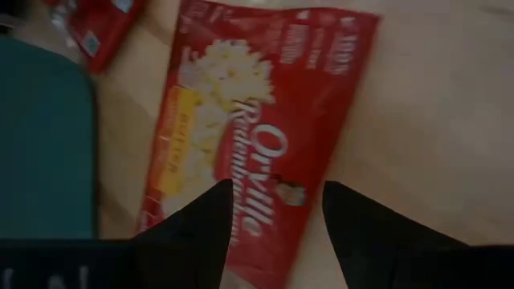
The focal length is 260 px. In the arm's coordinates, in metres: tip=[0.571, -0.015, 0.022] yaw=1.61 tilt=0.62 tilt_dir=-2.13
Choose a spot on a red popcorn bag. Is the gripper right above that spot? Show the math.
Red popcorn bag: pixel (306, 51)
Going straight down, the gripper lands at: (285, 191)
Error right in the image ~ 0.010 m
Error up in the image ~ 0.058 m
Image right, in the arm's axes = (cos(yaw), sin(yaw)) = (cos(1.61), sin(1.61)) = (-0.039, 0.999)
Image up, in the arm's axes = (-sin(yaw), cos(yaw)) = (-0.999, -0.039)
Move = error right * image right + error up * image up = 0.010 * (-0.039, 0.999) + 0.058 * (-0.999, -0.039) = (-0.058, 0.008) m
Target = tip + move = (0.571, -0.015) + (-0.058, 0.008) = (0.513, -0.007) m
Distance to move = sqrt((-0.058)**2 + 0.008**2) = 0.059 m
Lined up (within 0.02 m)? 0.059 >= 0.02, so no
